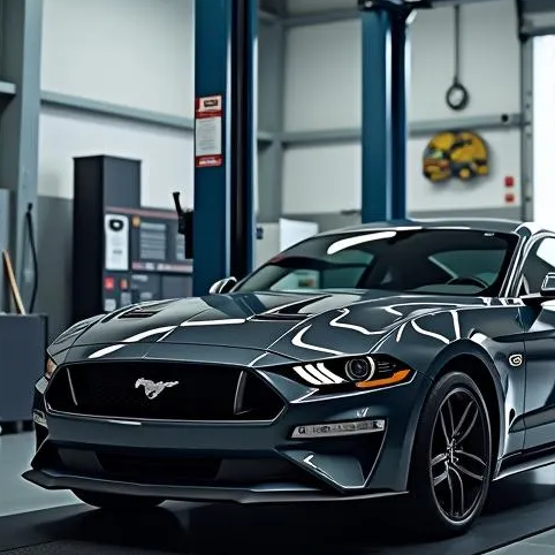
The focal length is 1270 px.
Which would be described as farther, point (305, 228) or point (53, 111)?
point (305, 228)

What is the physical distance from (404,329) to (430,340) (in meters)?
0.10

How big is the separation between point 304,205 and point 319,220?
0.32 meters

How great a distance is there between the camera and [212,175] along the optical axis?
277 inches

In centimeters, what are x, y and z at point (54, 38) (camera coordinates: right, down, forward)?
(-225, -242, 1318)

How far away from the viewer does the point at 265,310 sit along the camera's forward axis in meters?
5.02

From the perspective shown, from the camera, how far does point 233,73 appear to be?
279 inches

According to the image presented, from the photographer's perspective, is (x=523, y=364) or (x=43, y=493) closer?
(x=523, y=364)

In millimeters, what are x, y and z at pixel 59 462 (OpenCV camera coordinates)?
(-822, 700, 4937)

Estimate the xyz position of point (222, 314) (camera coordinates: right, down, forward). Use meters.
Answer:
(-0.21, 0.14, 4.98)

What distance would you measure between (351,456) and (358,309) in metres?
0.68

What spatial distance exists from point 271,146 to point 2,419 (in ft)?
23.6

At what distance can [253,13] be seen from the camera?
23.5 feet

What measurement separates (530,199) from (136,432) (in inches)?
398

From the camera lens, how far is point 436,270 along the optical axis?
222 inches

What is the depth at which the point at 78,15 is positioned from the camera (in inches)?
530

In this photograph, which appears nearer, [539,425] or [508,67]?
[539,425]

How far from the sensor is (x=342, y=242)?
6063 mm

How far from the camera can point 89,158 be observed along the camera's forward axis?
1231 cm

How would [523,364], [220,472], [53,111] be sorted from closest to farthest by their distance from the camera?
1. [220,472]
2. [523,364]
3. [53,111]

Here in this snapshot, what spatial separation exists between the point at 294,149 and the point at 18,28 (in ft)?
16.2

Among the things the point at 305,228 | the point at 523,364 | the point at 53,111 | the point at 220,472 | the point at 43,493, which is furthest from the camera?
the point at 305,228

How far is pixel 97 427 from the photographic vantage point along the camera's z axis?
472 cm
